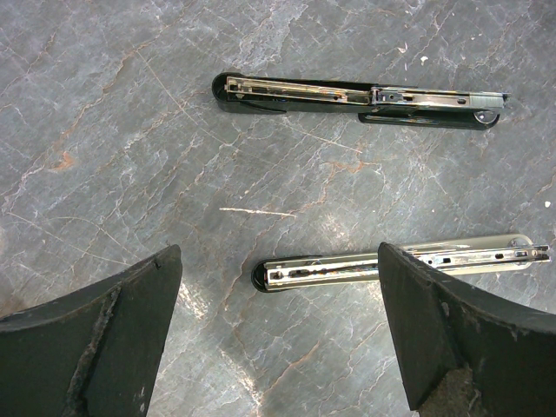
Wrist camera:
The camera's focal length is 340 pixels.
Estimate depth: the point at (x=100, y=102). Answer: 289 mm.
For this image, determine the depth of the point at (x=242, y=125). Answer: 309 mm.
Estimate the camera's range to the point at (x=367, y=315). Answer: 317 mm.
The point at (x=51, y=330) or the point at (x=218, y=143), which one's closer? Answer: The point at (x=51, y=330).
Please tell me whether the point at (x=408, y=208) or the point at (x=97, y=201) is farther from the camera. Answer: The point at (x=408, y=208).
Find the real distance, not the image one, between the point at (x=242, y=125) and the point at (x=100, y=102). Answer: 122 mm.
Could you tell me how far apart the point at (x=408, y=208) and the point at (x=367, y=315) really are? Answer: 111 mm.
